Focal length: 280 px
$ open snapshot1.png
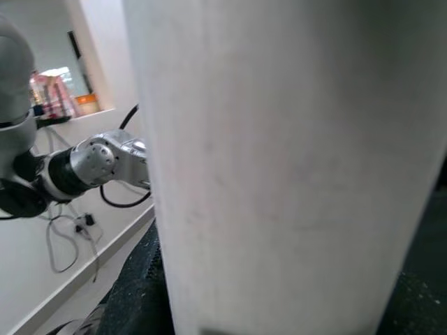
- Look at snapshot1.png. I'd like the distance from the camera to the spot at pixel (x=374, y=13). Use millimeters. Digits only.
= 38
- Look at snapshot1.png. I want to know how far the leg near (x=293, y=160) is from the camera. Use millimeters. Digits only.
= 47
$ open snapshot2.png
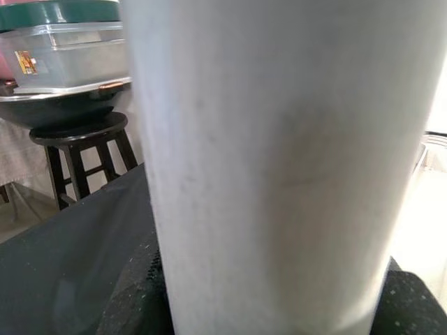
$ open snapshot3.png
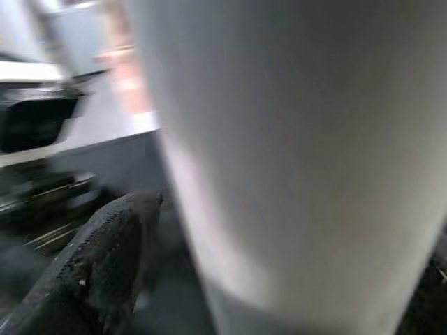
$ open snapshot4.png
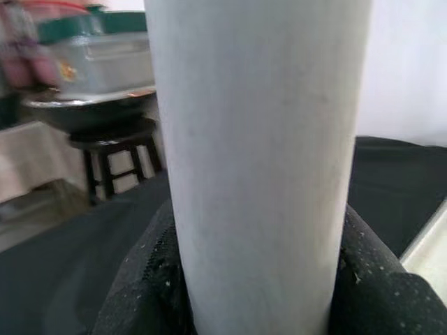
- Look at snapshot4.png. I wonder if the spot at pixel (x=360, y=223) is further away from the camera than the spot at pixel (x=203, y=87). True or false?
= true
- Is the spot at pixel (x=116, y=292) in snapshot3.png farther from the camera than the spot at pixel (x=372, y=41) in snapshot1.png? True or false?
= true
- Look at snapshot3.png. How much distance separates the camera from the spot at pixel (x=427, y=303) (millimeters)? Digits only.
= 62
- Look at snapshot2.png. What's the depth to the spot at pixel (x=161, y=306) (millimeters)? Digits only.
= 63
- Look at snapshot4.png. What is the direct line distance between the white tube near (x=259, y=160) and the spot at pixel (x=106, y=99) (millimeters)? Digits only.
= 871
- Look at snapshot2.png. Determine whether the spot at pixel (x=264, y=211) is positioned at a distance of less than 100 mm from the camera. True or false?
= true
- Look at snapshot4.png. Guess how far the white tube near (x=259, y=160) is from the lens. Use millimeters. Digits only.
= 52
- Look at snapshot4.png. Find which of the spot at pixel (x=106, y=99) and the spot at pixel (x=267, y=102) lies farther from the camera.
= spot at pixel (x=106, y=99)
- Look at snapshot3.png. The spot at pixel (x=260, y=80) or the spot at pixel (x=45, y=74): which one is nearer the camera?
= spot at pixel (x=260, y=80)
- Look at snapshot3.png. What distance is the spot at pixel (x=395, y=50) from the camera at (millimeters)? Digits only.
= 38
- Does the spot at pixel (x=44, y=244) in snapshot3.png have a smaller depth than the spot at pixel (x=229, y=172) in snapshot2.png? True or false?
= false
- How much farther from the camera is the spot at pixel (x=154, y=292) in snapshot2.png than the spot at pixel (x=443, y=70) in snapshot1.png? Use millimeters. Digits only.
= 22
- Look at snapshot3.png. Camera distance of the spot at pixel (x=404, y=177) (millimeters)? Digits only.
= 48
